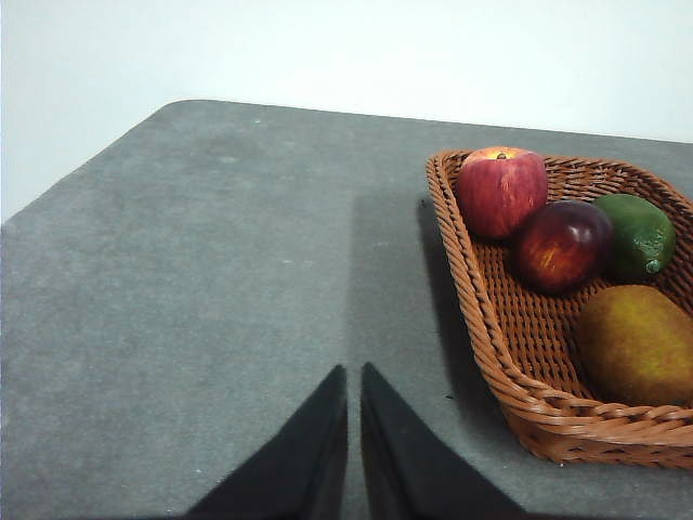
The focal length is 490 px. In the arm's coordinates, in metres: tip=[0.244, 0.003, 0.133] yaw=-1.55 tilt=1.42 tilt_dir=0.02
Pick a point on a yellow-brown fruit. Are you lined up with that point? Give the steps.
Yellow-brown fruit: pixel (637, 345)
Where the gripper would land if lowered vertically: below the picture
Gap right in the picture ≈ 0.144 m
Gap up in the picture ≈ 0.103 m
Picture right, in the arm's axes = (cos(yaw), sin(yaw)) = (cos(-1.55), sin(-1.55)) = (0.021, -1.000)
Picture up, in the arm's axes = (-sin(yaw), cos(yaw)) = (1.000, 0.021)
Move = gap right × picture right + gap up × picture up = 0.144 × (0.021, -1.000) + 0.103 × (1.000, 0.021) = (0.106, -0.142) m
Target = tip + move = (0.244, 0.003) + (0.106, -0.142) = (0.350, -0.139) m
Length of the move = √(0.106² + (-0.142)²) = 0.177 m
Lined up (within 0.02 m)? 0.177 ≥ 0.02, so no
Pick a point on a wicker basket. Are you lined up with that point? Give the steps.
Wicker basket: pixel (508, 359)
Where the gripper would land if lowered vertically: below the picture
Gap right in the picture ≈ 0.066 m
Gap up in the picture ≈ 0.068 m
Picture right, in the arm's axes = (cos(yaw), sin(yaw)) = (cos(-1.55), sin(-1.55)) = (0.021, -1.000)
Picture up, in the arm's axes = (-sin(yaw), cos(yaw)) = (1.000, 0.021)
Move = gap right × picture right + gap up × picture up = 0.066 × (0.021, -1.000) + 0.068 × (1.000, 0.021) = (0.069, -0.065) m
Target = tip + move = (0.244, 0.003) + (0.069, -0.065) = (0.313, -0.062) m
Length of the move = √(0.069² + (-0.065)²) = 0.095 m
Lined up (within 0.02 m)? 0.095 ≥ 0.02, so no
